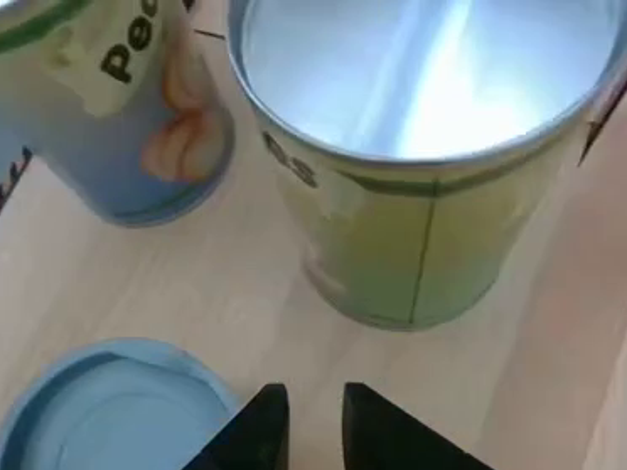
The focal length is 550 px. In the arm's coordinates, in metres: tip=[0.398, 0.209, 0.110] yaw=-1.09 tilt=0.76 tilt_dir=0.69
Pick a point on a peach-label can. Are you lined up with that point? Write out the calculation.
Peach-label can: pixel (54, 68)
Spot straight below the gripper: (335, 448)
Error right in the image ≈ -0.054 m
Error up in the image ≈ 0.077 m
Image right, in the arm's axes = (cos(yaw), sin(yaw)) = (cos(-1.09), sin(-1.09)) = (0.462, -0.887)
Image up, in the arm's axes = (-sin(yaw), cos(yaw)) = (0.887, 0.462)
Move = error right * image right + error up * image up = -0.054 * (0.462, -0.887) + 0.077 * (0.887, 0.462) = (0.043, 0.083) m
Target = tip + move = (0.398, 0.209) + (0.043, 0.083) = (0.441, 0.292) m
Distance to move = sqrt(0.043^2 + 0.083^2) = 0.093 m
Lined up (within 0.02 m)? 0.093 >= 0.02, so no
